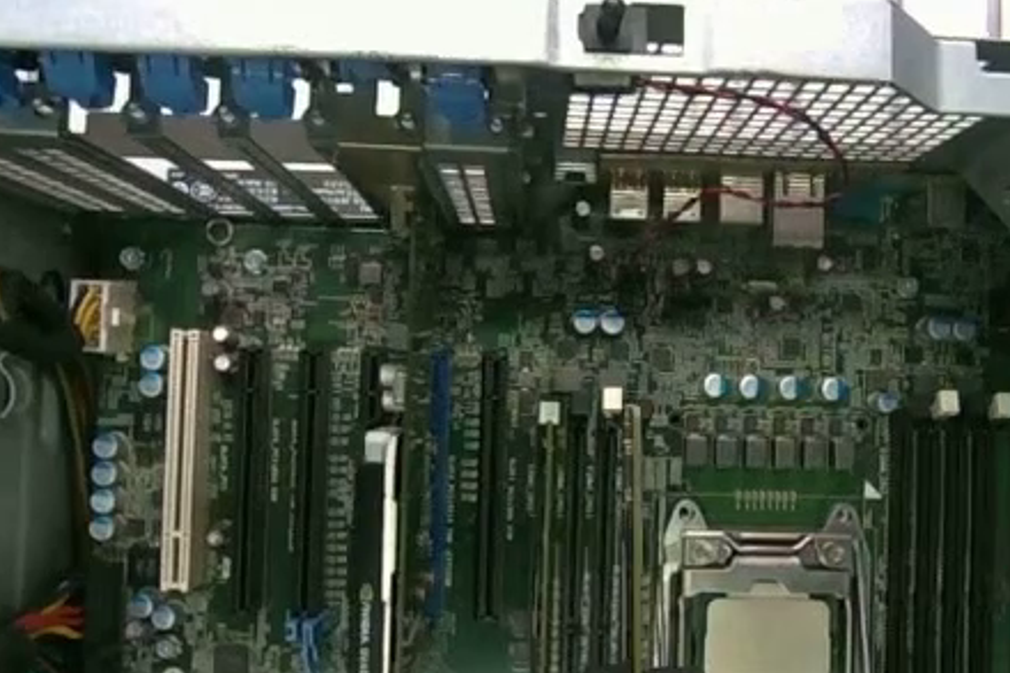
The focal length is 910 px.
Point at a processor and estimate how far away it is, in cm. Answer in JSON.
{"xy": [767, 651], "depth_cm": 31.1}
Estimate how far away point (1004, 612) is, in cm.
32.2
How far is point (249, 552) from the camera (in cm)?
30.2
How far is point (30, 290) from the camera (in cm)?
26.5
